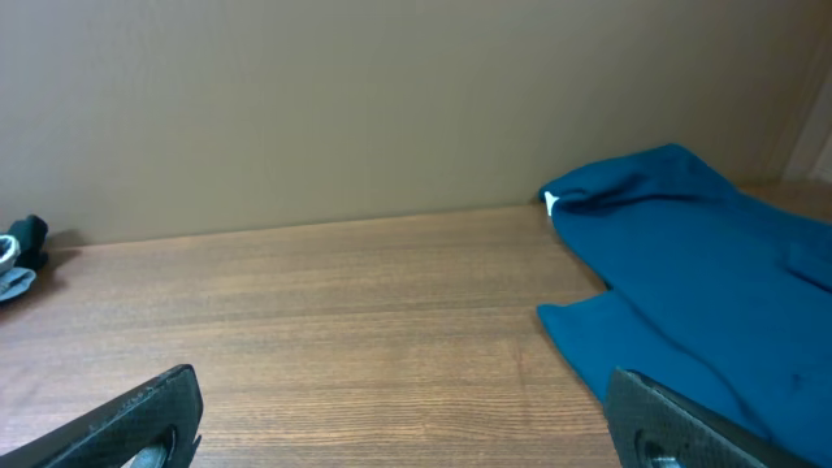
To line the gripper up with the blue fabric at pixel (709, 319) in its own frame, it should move 24.2 centimetres to the right and 13.5 centimetres down.
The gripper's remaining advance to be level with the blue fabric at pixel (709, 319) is 21.2 centimetres.
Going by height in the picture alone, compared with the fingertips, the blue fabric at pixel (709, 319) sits higher.
